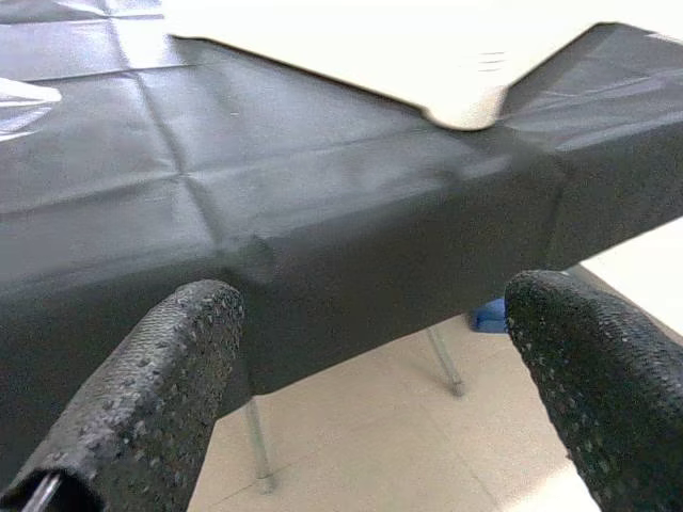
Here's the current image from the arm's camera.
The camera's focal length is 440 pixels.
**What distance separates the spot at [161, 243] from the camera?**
21.9 cm

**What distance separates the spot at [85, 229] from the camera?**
22.5 cm

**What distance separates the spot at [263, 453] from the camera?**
84.9 cm

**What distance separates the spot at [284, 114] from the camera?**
32.4 cm

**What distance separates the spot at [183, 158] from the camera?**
27.8 cm

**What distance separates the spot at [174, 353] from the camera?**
6.9 cm

